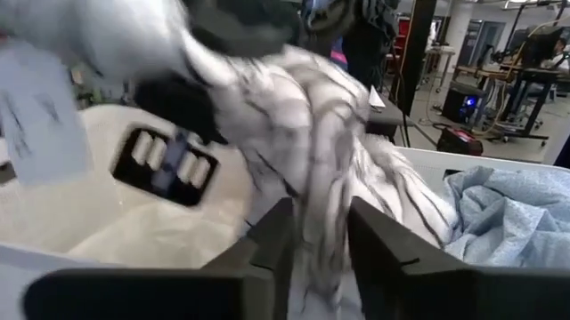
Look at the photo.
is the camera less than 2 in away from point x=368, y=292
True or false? False
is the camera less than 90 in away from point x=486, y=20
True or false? False
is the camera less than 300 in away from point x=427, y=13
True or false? True
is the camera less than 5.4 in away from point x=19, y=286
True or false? False
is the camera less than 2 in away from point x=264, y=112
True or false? False
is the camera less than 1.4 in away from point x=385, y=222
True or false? False
